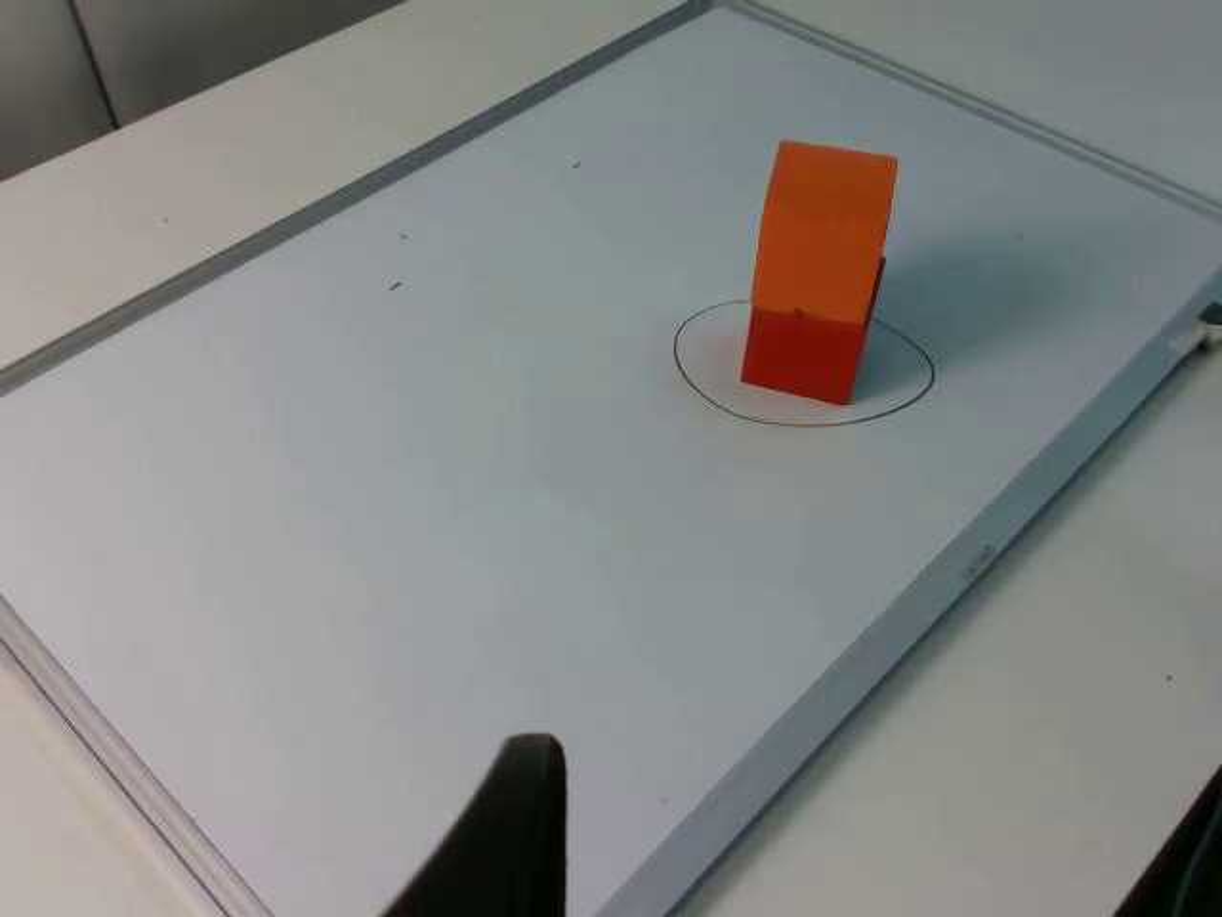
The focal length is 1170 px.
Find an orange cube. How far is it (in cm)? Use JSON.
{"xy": [825, 228], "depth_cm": 46.9}
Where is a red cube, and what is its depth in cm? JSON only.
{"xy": [802, 350], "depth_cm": 51.6}
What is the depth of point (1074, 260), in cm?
60.6
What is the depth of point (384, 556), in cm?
47.9
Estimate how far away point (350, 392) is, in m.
0.54
